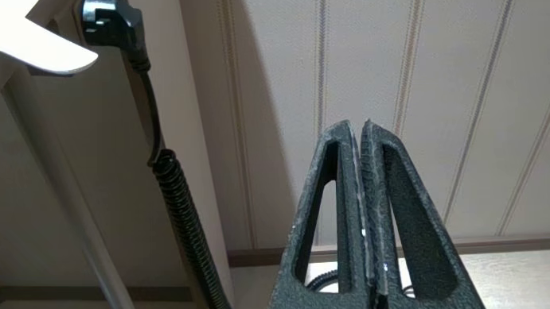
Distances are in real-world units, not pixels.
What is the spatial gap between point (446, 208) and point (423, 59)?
366 millimetres

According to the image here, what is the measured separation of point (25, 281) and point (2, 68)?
0.840 meters

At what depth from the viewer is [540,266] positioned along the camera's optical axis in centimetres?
100.7

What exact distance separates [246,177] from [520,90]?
46.8cm

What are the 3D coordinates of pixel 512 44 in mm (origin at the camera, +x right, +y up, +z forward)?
(332, 154, 691)

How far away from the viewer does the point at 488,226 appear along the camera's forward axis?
3.292 feet

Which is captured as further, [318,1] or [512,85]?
[512,85]

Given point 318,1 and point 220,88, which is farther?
point 220,88

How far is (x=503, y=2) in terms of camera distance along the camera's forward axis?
25.38 inches

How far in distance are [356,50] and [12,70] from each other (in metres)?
0.499

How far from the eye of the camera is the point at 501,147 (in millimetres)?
838

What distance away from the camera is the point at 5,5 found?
317 millimetres

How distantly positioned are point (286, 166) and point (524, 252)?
0.551 m

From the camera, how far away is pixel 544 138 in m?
0.819

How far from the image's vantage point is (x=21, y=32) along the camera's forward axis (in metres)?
0.293

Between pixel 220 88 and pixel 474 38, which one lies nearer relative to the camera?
pixel 474 38

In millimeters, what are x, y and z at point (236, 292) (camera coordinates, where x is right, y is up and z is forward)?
(-74, -275, 1031)

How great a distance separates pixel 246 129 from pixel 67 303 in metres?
0.514

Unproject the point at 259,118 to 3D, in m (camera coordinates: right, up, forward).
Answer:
(-0.022, 0.057, 0.807)

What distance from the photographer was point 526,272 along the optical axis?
100.1cm

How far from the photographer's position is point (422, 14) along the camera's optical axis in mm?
662
